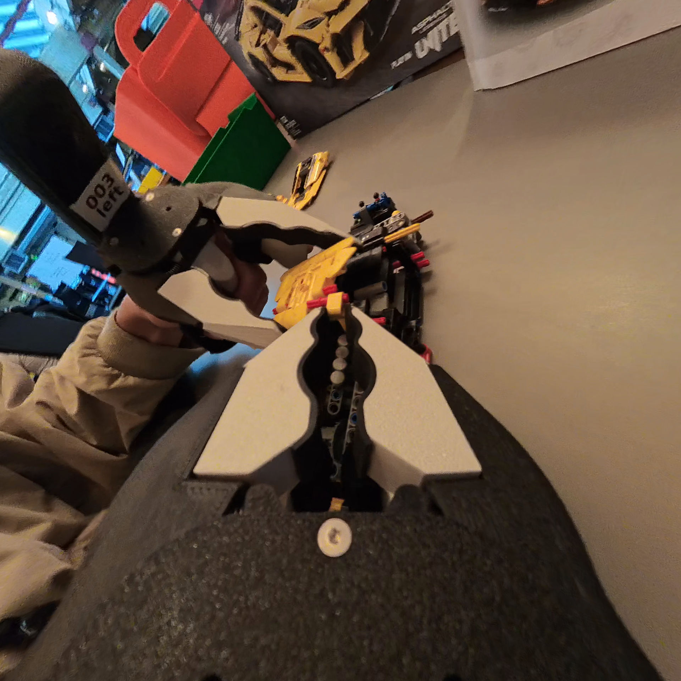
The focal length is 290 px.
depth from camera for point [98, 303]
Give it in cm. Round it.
Depth: 382 centimeters.
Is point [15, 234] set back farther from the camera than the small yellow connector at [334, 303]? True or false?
true
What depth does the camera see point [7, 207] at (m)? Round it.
About 4.44 meters.
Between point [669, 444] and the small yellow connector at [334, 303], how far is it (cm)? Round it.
The distance is about 14 centimeters.
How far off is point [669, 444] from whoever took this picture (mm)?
Maybe 102 millimeters.
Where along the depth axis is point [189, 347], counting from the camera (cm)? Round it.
Estimated at 34 centimeters.
